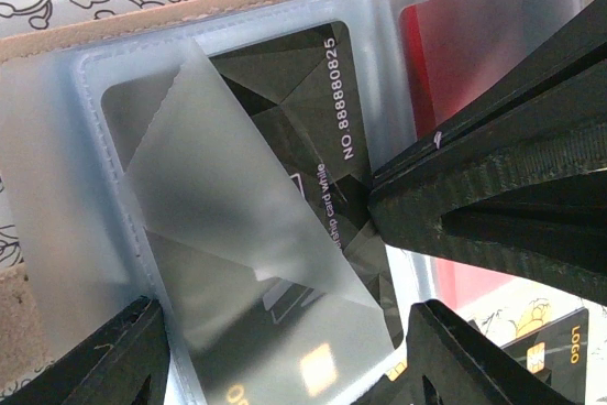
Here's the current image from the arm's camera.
whats the distance gripper tips -> the black credit card near (x=275, y=99)
Approximately 4.5 cm.
What's the sideways correction so the jaws line up with the red credit card near (x=440, y=33)?
Right by 3.6 cm.
remaining end effector advance to the red credit card near (x=440, y=33)?
Approximately 4.5 cm.
